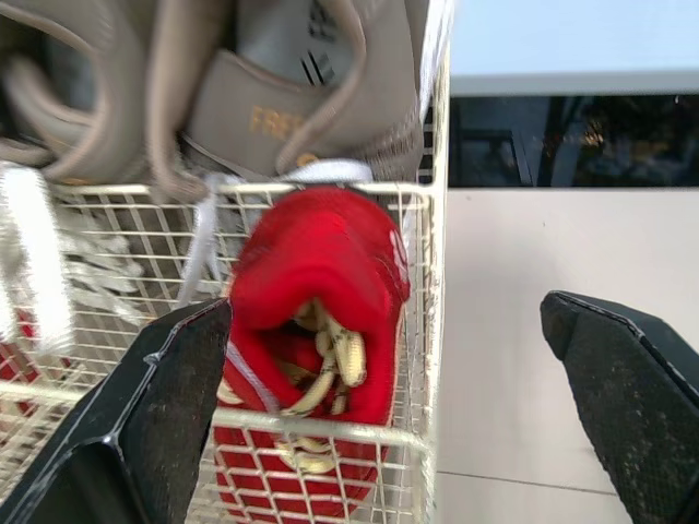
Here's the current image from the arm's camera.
Kindly provide the distance between point [601, 445] and point [502, 466]. Report lengths in inches. Leave out the unit.

7.9

What's the distance from my viewpoint to point [252, 106]? Report lengths in inches. Leave out the unit.

6.0

From the camera, how far is point [502, 466]? Report lengths in inches. Leave out the unit.

10.0

Point [67, 138] — depth? Report lengths in inches. Leave out the unit.

6.7

Looking at this photo, what's the depth of point [321, 406]? Report lengths in inches. Leave out the unit.

5.1

I need the actual distance from point [316, 49] to point [67, 138], not the on-screen one. Report lengths in inches. Leave out the unit.

4.2

Estimate the true distance between point [252, 106] and point [321, 406]. Report lengths in inches. Leave out the unit.

4.2

Quick sanity check: point [315, 276] more than 10 inches out from the camera?

no

